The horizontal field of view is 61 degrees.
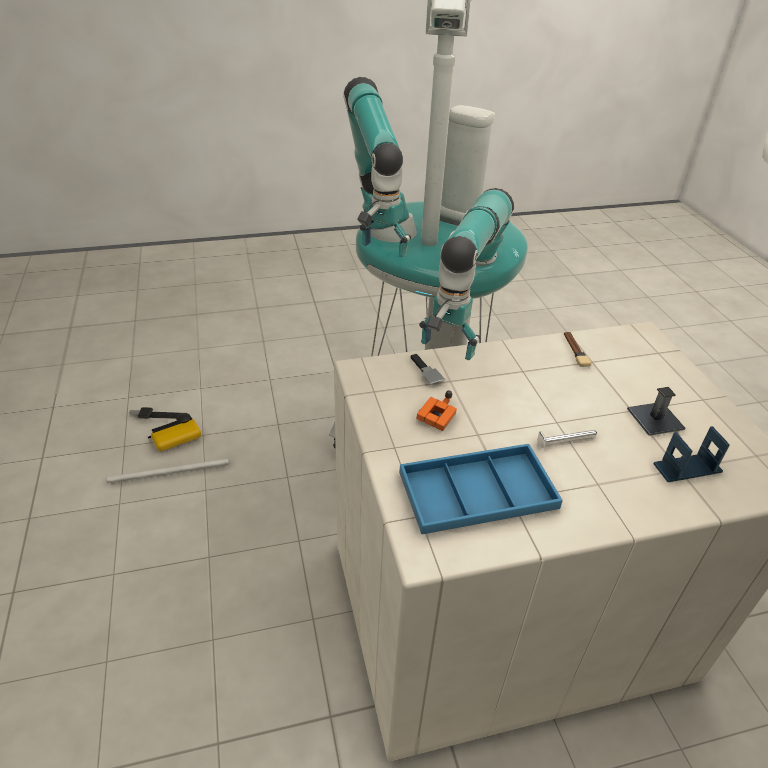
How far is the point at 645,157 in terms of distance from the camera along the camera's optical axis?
14.175 ft

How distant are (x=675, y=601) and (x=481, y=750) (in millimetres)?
665

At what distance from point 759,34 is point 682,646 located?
3692 millimetres

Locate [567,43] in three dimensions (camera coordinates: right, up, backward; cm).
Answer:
(105.8, 196.4, -372.3)

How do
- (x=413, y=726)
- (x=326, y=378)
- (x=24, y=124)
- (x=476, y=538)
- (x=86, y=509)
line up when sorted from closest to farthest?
(x=476, y=538), (x=413, y=726), (x=86, y=509), (x=326, y=378), (x=24, y=124)

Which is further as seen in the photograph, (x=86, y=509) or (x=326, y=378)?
(x=326, y=378)

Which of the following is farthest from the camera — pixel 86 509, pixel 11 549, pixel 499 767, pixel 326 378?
pixel 326 378

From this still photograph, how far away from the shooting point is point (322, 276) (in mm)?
3605

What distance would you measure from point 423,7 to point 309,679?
327.5 cm

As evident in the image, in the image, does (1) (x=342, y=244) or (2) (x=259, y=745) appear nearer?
(2) (x=259, y=745)

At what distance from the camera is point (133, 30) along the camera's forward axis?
3.169 meters

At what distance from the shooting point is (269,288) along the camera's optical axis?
3489 mm

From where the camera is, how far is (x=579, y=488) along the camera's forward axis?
137.6cm

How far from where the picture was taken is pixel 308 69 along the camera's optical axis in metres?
3.473

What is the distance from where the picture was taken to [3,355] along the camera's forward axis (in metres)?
2.962

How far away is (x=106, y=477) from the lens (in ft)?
7.835

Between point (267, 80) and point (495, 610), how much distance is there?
3.110 meters

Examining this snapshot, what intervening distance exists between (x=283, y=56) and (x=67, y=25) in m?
1.034

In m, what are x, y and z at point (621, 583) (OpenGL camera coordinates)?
(0.506, -0.425, -1.374)

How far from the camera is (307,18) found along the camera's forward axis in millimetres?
3320

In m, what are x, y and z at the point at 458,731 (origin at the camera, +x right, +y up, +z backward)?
(0.192, -0.896, -1.665)

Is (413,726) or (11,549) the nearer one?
(413,726)

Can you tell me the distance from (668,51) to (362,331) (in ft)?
8.604
